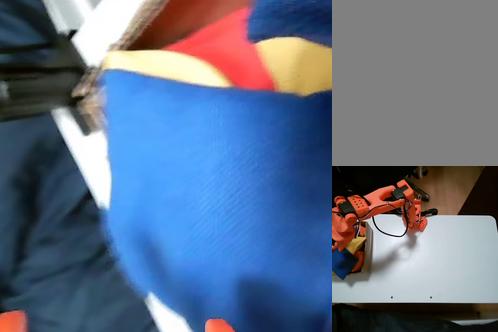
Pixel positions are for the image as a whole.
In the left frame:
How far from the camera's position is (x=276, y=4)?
0.213 ft

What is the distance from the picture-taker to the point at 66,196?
0.434 m

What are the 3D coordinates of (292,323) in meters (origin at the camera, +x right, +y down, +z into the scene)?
(0.034, 0.041, 0.115)

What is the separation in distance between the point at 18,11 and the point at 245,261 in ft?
1.876

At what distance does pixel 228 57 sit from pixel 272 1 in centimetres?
9.9

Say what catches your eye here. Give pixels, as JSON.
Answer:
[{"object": "bag", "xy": [242, 190]}]

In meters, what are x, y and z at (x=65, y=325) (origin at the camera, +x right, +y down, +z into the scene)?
(-0.095, 0.150, 0.416)

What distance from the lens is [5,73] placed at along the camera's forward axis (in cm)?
23.3

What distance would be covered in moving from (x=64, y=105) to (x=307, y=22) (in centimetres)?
21.5

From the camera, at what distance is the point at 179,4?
0.516 feet

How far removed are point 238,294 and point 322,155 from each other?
0.047m

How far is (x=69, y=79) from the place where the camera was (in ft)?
0.835

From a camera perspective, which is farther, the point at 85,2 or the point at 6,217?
the point at 85,2

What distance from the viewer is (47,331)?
43.3 cm

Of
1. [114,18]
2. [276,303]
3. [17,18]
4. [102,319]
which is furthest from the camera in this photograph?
[17,18]

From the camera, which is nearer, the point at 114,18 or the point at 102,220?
the point at 114,18

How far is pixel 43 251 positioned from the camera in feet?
1.436

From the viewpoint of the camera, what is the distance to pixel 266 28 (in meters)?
0.067
